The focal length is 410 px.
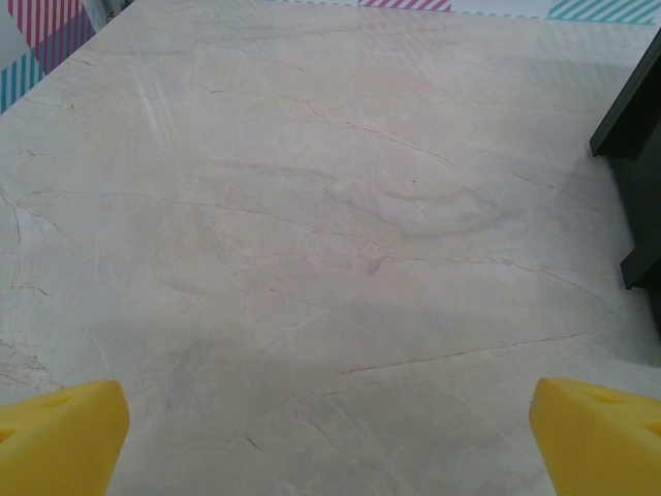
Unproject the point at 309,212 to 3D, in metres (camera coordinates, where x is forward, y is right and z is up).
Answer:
(0.207, -0.008, 0.019)

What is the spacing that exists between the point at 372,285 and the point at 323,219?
4.5 centimetres

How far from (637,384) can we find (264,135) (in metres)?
0.22

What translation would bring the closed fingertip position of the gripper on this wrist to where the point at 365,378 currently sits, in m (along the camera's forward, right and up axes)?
(0.061, 0.015, -0.014)

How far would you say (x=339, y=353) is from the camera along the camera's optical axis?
16.0 centimetres

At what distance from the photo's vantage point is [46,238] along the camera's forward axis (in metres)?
0.20

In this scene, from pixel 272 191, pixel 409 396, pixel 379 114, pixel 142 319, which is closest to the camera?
pixel 409 396

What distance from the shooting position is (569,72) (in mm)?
290

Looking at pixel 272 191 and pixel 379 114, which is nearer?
pixel 272 191

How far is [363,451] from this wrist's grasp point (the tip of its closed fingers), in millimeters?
58

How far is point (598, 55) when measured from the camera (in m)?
0.30

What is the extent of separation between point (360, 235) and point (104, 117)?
18.9 cm

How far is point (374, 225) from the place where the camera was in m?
0.20

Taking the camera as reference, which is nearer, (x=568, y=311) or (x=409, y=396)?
(x=409, y=396)

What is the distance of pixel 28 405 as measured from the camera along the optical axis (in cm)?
7.7

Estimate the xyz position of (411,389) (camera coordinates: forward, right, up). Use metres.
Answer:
(0.151, 0.032, -0.052)

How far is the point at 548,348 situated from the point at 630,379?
30 mm

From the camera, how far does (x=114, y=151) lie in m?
0.24

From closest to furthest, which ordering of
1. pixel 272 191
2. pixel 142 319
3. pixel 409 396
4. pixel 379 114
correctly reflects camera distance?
pixel 409 396 < pixel 142 319 < pixel 272 191 < pixel 379 114

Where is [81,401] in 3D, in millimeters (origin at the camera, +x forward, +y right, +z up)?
(78, -47, -30)

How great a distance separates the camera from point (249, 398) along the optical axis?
14.9 cm

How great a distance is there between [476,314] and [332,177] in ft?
0.34

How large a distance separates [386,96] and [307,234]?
5.15 inches

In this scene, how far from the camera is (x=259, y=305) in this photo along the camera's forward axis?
174 mm

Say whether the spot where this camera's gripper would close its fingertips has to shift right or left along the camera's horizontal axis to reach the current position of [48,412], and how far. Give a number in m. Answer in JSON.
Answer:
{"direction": "left", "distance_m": 0.051}

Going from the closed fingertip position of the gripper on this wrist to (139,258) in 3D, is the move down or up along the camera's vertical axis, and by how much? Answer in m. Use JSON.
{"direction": "up", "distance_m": 0.031}
